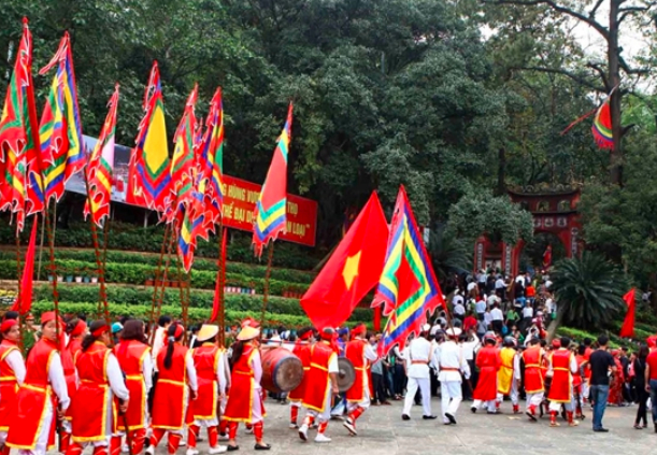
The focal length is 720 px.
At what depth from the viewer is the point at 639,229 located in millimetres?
28201

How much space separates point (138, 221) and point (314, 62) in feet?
29.7

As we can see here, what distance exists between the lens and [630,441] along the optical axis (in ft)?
37.7

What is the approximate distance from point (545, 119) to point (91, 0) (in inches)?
991

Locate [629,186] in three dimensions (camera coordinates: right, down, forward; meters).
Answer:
(11.66, -1.56, 28.97)

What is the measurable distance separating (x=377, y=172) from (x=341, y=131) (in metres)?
2.70

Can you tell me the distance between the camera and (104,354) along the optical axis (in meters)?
6.80

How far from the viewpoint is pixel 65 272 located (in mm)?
21233

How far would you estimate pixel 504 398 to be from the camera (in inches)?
755

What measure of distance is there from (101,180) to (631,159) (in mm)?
24824

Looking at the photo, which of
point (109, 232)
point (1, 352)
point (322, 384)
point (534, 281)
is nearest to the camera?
point (1, 352)

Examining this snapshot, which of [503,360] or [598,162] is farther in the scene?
[598,162]

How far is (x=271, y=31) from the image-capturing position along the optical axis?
97.0ft

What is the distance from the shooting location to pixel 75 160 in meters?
8.53

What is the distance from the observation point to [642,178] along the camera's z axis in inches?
1123

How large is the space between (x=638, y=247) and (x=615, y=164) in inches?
186

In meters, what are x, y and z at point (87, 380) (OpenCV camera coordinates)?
(-2.37, 1.50, 6.88)

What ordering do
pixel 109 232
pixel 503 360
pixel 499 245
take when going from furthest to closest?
pixel 499 245 > pixel 109 232 > pixel 503 360

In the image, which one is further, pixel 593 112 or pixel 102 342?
pixel 593 112

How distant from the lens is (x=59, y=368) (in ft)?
20.4

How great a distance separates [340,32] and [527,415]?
18374mm

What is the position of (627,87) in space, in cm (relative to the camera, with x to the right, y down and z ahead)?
(1329, -621, 3344)

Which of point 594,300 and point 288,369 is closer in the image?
point 288,369
